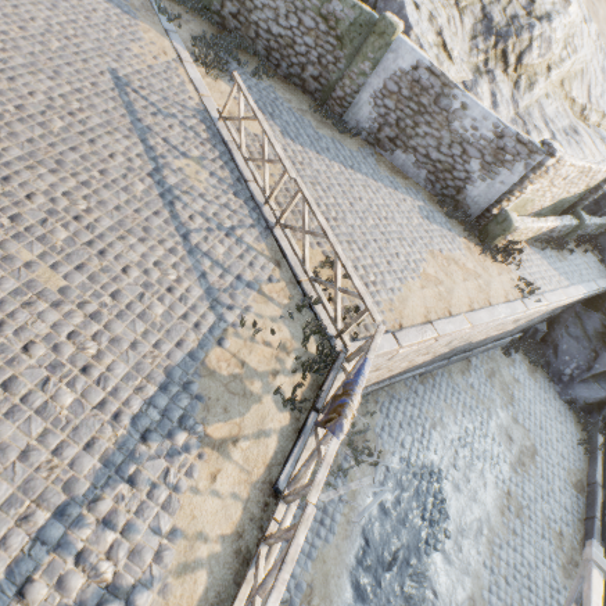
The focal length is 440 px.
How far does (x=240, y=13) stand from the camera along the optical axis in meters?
13.7

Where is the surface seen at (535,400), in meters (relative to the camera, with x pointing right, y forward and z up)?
(8.65, 17.23, -3.61)

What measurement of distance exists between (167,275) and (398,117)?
9806mm

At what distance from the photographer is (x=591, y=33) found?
79.2 feet

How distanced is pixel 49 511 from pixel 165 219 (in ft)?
17.1

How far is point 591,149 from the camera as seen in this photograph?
19.2 meters

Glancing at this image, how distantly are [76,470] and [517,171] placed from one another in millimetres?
13748

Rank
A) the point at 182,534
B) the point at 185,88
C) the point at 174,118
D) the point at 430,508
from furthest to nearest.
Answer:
the point at 430,508, the point at 185,88, the point at 174,118, the point at 182,534

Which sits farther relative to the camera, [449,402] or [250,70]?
[449,402]

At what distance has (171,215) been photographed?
8.49 m

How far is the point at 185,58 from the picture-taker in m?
11.9

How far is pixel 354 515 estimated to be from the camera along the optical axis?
10.7 meters

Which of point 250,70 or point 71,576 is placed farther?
point 250,70

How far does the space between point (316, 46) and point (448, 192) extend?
623 cm

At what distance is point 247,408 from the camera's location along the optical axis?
23.1ft

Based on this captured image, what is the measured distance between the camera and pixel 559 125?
1892 centimetres

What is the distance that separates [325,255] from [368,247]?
160 centimetres

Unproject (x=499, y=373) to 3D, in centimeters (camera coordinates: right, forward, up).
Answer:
(726, 1701, -261)

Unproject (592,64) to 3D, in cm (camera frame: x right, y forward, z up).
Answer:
(1510, 2364, 1251)

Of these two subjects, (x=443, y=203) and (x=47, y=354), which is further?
(x=443, y=203)

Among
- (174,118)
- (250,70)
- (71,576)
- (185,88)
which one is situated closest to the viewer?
(71,576)

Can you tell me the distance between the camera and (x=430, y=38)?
1486 cm

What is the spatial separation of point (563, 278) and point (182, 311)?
1457 cm
